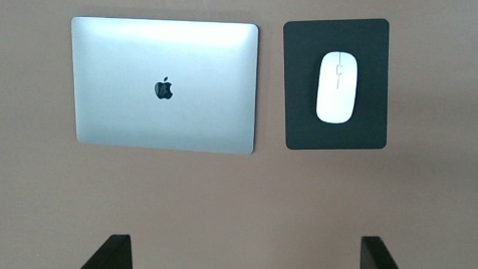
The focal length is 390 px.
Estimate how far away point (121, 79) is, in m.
0.641
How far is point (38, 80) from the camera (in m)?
0.658
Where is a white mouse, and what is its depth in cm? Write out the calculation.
Position in the image: (339, 69)
Edges: (334, 123), (340, 51)
Size in pixels = √((340 − 334)² + (123 − 51)²) = 72 px
Actual size ≈ 11.3 cm
Depth = focal length × actual size ÷ size in pixels = 390 × 11.3 ÷ 72 = 61.2 cm
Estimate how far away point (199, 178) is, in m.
0.670
